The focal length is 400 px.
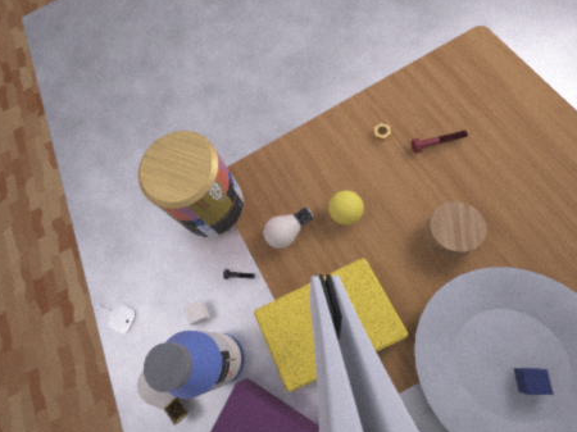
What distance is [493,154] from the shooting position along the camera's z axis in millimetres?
425

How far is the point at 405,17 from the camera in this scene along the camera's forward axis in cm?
48.6

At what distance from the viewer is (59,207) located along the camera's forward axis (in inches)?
55.41

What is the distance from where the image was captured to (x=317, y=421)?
0.37 meters

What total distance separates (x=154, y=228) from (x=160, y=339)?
118 millimetres

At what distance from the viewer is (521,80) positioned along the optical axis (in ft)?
1.46

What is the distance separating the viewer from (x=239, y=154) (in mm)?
457

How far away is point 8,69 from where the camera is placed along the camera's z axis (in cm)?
163.6

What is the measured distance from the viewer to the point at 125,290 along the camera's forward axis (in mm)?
425

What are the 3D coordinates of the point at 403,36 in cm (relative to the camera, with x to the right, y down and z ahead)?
(13.5, -21.3, 47.8)

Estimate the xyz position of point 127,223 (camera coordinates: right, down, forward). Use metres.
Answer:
(-0.186, 0.009, 0.447)

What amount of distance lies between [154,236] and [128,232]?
0.03 meters
